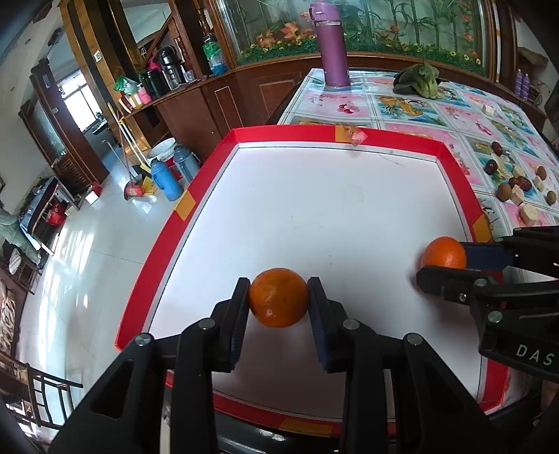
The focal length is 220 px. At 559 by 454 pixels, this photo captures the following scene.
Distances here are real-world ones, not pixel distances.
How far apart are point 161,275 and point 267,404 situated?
0.12 m

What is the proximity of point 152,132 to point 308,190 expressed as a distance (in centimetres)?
199.6

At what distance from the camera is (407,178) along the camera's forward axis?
18.6 centimetres

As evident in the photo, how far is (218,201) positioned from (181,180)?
1.62 m

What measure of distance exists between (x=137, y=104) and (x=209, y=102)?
683 millimetres

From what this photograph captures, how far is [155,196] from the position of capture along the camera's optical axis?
1673 mm

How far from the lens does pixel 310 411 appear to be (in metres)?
0.09

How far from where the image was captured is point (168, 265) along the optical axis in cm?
16.1

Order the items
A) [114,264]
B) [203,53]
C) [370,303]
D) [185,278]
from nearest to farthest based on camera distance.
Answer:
[370,303], [185,278], [203,53], [114,264]

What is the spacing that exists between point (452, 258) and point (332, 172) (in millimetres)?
140

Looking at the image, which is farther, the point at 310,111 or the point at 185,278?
the point at 310,111

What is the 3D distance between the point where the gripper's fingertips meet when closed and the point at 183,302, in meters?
0.08

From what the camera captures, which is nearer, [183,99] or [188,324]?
[188,324]

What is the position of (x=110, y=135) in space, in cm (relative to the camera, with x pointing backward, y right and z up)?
(-280.8, -309.0, 176.5)

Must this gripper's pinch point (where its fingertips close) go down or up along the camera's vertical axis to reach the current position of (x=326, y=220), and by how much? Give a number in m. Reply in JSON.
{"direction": "up", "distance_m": 0.042}

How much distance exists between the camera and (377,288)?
0.13 meters

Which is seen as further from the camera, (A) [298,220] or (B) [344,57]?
(B) [344,57]

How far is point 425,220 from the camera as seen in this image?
0.503 ft

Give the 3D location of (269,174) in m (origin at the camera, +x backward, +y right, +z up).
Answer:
(-0.217, -0.008, 0.058)

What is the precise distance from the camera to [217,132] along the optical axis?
134.2cm

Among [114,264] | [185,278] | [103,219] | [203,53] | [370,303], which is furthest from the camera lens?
[103,219]

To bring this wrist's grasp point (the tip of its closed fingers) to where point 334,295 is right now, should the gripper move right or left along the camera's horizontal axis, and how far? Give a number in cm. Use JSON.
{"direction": "right", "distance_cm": 3.7}

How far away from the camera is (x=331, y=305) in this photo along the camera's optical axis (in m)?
0.09

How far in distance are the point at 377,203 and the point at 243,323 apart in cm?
14.6

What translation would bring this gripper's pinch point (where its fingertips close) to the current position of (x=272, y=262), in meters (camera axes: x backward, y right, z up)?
(-0.024, -0.003, 0.012)

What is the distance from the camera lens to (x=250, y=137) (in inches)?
9.73

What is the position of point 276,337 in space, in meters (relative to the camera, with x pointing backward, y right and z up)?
(-0.121, 0.000, -0.066)
